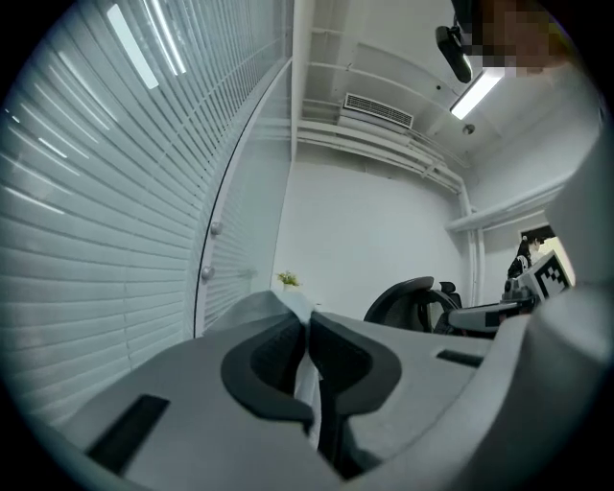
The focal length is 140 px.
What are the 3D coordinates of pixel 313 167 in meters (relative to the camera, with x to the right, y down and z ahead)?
(0.078, -1.088, 1.963)

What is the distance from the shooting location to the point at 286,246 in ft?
5.359

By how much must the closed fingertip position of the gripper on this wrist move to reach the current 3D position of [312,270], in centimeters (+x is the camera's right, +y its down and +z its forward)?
(4.3, 27.8, 153.1)

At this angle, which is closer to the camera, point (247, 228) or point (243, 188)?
point (243, 188)

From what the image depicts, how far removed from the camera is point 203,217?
0.288 meters

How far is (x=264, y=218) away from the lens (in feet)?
2.807

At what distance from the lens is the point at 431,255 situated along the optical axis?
1.900 m

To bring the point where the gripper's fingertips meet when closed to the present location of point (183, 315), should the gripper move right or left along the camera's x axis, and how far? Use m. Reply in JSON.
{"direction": "left", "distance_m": 0.270}

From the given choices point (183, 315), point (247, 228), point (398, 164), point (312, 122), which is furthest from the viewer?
point (398, 164)

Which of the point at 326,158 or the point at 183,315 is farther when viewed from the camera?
the point at 326,158

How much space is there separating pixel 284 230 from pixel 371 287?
1.294 m

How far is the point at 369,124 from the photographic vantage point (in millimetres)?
1445

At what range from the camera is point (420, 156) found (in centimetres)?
160.7

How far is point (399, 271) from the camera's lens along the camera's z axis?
1788mm

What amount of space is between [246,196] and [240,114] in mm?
287

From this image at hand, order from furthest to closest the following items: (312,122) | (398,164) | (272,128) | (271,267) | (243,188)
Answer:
(398,164)
(312,122)
(271,267)
(272,128)
(243,188)

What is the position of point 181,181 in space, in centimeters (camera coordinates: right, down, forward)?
(-23.1, -11.1, 20.4)

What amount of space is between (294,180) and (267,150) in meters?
1.228

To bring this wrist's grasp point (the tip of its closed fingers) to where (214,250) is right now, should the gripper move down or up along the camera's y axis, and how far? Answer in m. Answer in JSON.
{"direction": "up", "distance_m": 0.030}

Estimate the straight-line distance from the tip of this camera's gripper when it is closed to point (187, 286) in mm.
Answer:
300

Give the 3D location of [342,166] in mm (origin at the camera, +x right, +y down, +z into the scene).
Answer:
(538, -1164, 2041)

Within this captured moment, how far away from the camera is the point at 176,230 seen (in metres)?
0.211

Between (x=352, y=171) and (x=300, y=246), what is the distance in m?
1.429

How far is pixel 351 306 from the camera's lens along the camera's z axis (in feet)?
5.353

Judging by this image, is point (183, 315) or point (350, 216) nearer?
point (183, 315)

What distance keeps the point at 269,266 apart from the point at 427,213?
2620mm

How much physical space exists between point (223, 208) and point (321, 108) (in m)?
2.203
